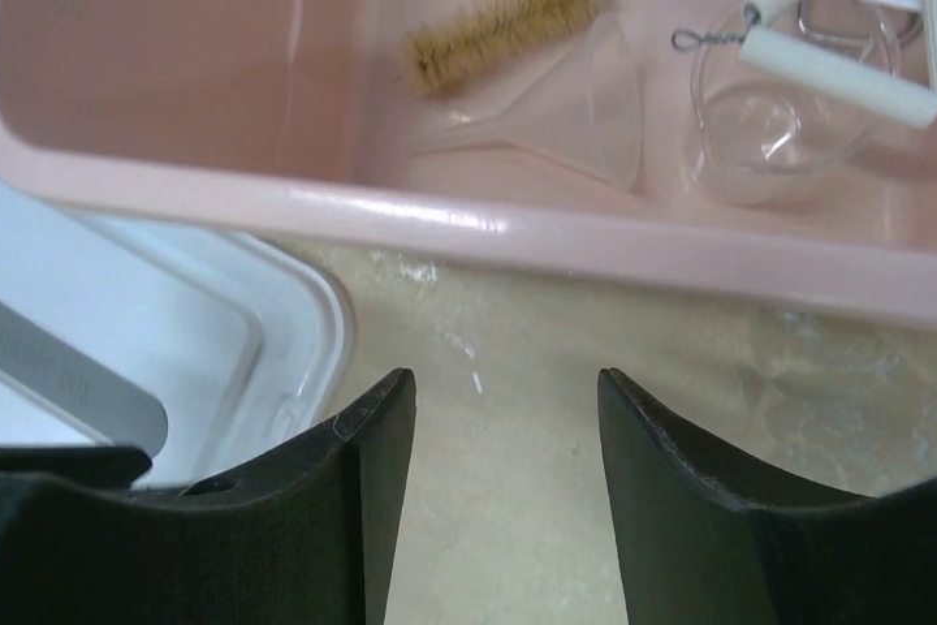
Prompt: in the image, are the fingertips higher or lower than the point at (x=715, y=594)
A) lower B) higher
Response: B) higher

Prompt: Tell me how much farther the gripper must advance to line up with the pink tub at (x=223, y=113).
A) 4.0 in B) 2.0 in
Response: A) 4.0 in

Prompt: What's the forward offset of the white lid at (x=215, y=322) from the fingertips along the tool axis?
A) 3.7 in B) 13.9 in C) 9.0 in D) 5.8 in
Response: A) 3.7 in

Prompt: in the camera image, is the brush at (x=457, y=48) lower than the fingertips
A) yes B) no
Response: B) no

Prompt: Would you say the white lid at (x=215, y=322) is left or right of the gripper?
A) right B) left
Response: B) left

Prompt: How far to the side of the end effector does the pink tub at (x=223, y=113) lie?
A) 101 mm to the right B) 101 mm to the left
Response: B) 101 mm to the left

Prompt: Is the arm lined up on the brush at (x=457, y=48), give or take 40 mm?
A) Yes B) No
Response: A) Yes

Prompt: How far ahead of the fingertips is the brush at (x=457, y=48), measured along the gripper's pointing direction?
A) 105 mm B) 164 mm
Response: B) 164 mm

